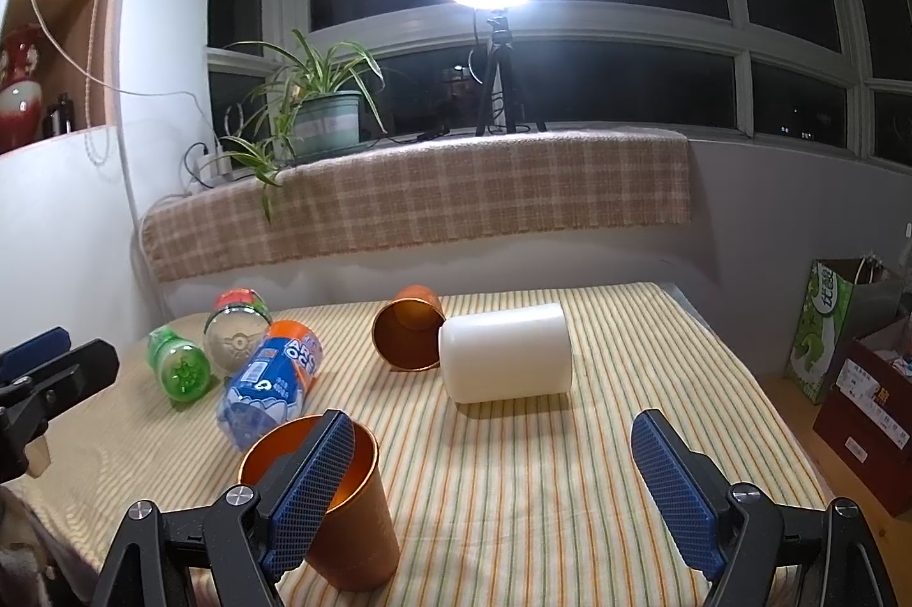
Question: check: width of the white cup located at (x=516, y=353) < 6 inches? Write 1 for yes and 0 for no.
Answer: 1

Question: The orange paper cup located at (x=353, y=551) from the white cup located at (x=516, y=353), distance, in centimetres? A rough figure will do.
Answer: 17 centimetres

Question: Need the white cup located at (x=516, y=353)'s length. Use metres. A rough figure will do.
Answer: 0.09 metres

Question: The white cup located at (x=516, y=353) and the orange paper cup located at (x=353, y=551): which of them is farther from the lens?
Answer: The white cup

